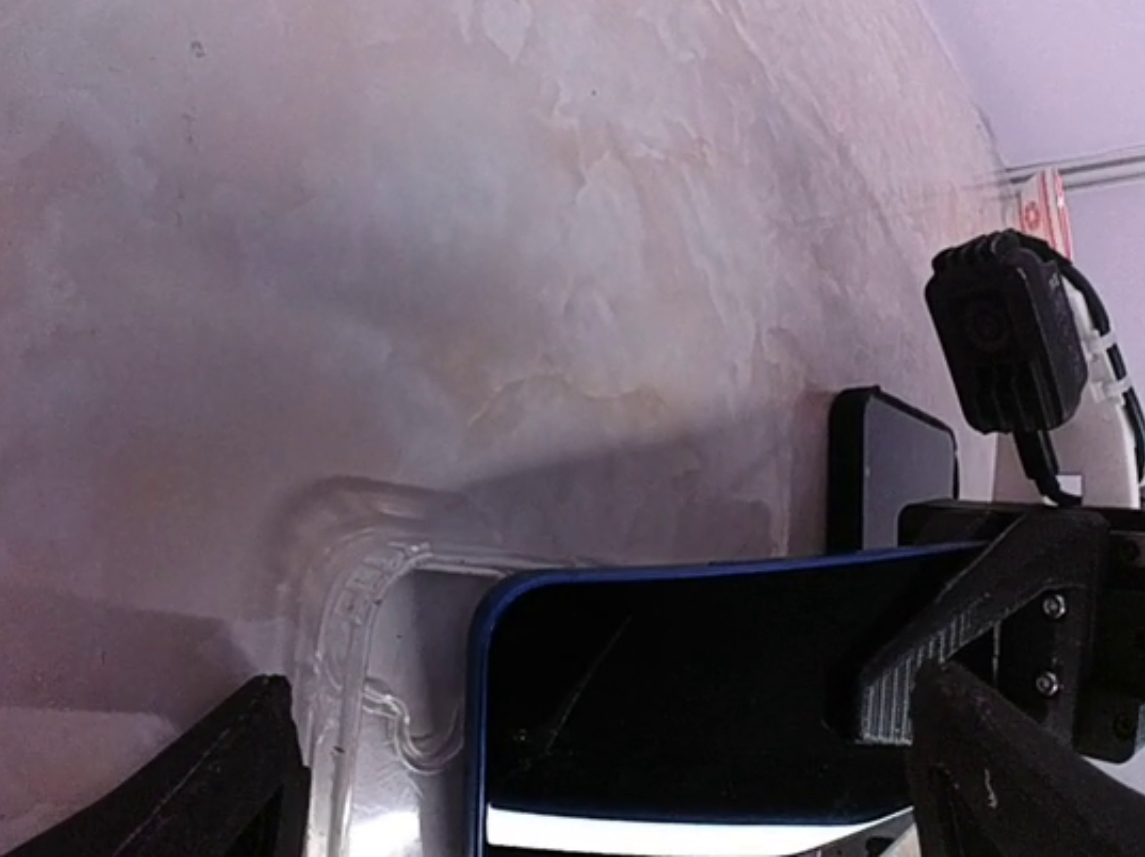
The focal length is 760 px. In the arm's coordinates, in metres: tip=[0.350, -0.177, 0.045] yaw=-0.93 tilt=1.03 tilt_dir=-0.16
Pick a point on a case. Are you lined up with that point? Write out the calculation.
Case: at (348, 612)
Where the gripper would land if lowered vertically: (478, 687)
Gap right in the image ~ -0.015 m
Gap up in the image ~ 0.013 m
Image right, in the arm's axes = (cos(yaw), sin(yaw)) = (cos(-0.93), sin(-0.93)) = (0.598, -0.802)
Image up, in the arm's axes = (-sin(yaw), cos(yaw)) = (0.802, 0.598)
Move = gap right * image right + gap up * image up = -0.015 * (0.598, -0.802) + 0.013 * (0.802, 0.598) = (0.001, 0.020) m
New position = tip + move = (0.350, -0.177) + (0.001, 0.020) = (0.351, -0.157) m
Distance to move = sqrt(0.001**2 + 0.020**2) = 0.02002 m
Lined up (within 0.02 m)? 0.02002 >= 0.02, so no
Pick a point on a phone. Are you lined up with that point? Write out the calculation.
Phone: at (700, 687)
Where the gripper would land if lowered vertically: (478, 687)
Gap right in the image ~ 0.040 m
Gap up in the image ~ -0.006 m
Image right, in the arm's axes = (cos(yaw), sin(yaw)) = (cos(-0.93), sin(-0.93)) = (0.598, -0.802)
Image up, in the arm's axes = (-sin(yaw), cos(yaw)) = (0.802, 0.598)
Move = gap right * image right + gap up * image up = 0.040 * (0.598, -0.802) + (-0.006) * (0.802, 0.598) = (0.019, -0.036) m
New position = tip + move = (0.350, -0.177) + (0.019, -0.036) = (0.369, -0.213) m
Distance to move = sqrt(0.019**2 + (-0.036)**2) = 0.041 m
Lined up (within 0.02 m)? 0.041 >= 0.02, so no
